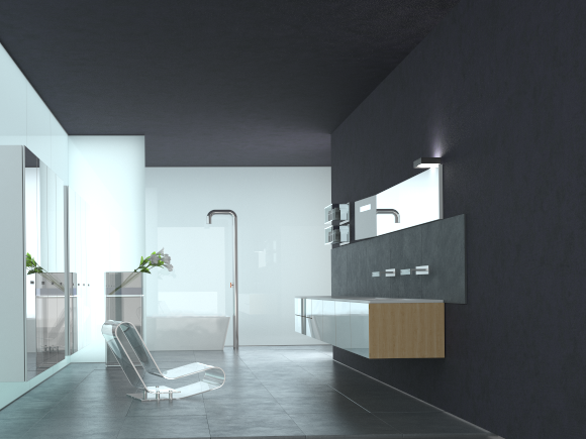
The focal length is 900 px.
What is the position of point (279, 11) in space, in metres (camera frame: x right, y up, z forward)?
(-0.14, 1.93, 8.53)

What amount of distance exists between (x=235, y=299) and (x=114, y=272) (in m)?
4.44

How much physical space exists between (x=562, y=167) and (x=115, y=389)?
6.45 meters

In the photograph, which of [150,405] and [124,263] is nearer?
[150,405]

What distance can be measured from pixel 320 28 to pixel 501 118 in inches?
100.0

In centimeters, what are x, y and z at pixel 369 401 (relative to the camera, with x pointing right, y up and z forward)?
(81, -193, 948)

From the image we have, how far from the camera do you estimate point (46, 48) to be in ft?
31.3

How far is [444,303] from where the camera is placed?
28.6 feet

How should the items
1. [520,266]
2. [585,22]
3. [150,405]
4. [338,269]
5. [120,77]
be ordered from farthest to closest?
[338,269]
[120,77]
[150,405]
[520,266]
[585,22]

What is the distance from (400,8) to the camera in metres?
8.55

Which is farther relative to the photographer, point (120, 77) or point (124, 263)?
point (124, 263)

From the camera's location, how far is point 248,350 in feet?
56.7

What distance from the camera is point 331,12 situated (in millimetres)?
8608

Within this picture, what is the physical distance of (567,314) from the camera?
19.7 feet

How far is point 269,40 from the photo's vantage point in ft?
31.2

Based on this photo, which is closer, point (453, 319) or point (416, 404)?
point (453, 319)

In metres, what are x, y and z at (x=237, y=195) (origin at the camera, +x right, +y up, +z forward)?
(-1.16, 0.50, 18.88)

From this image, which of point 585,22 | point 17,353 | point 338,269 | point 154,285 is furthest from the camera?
point 154,285

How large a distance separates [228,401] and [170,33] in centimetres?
387

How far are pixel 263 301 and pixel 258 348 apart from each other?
4.21ft

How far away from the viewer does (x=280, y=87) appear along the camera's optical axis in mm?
11659

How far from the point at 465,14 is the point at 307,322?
5.69m

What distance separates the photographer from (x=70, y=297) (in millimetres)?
11463
